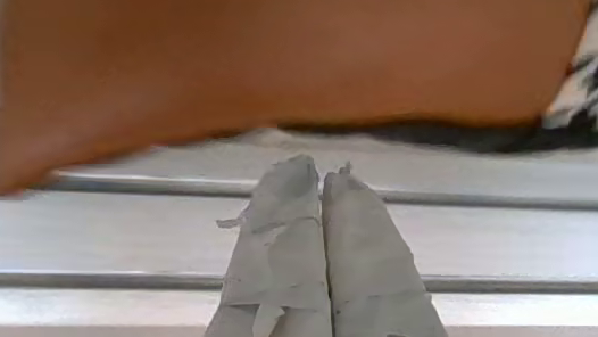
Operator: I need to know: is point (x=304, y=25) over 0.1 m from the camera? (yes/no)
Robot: Yes
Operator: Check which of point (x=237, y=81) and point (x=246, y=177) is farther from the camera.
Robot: point (x=246, y=177)
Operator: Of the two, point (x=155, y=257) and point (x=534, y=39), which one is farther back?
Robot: point (x=155, y=257)
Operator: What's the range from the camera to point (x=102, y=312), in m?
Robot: 0.311
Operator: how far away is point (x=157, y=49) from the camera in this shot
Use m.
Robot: 0.229
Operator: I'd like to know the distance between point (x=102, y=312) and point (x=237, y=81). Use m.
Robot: 0.134
